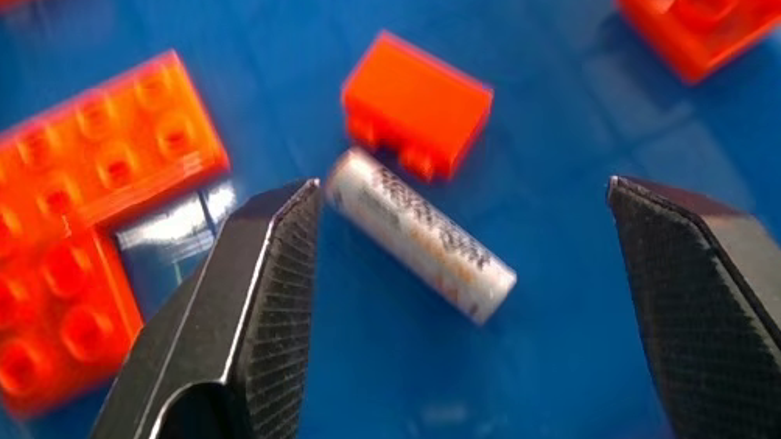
Q1. Grasp planning: width of the silver battery located at (367, 193) in inches? Number only.
A1. 0.5

Q2. Need the silver battery located at (367, 193)'s length. (Unit: inches) Number only.
A2. 1.8

Q3. What's the distance to the silver battery located at (367, 193) from the camera position in inches? Number only.
A3. 5.3

